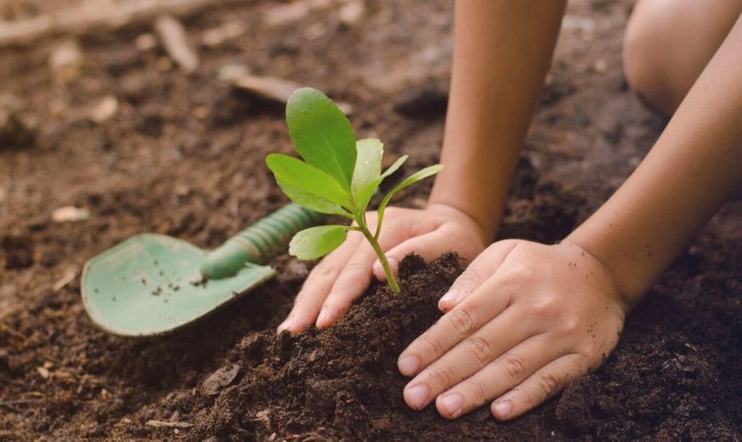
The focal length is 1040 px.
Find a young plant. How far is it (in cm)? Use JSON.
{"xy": [334, 175], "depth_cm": 51.4}
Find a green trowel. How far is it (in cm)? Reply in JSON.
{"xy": [181, 274], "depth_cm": 66.8}
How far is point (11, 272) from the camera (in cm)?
73.9
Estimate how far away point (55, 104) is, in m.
0.97
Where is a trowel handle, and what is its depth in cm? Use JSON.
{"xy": [259, 241], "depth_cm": 65.8}
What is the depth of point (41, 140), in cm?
91.1
